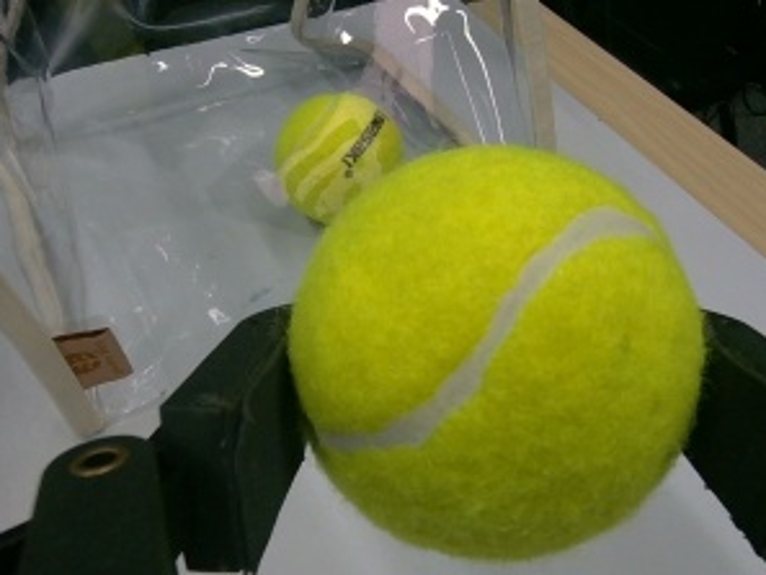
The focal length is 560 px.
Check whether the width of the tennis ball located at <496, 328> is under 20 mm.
nope
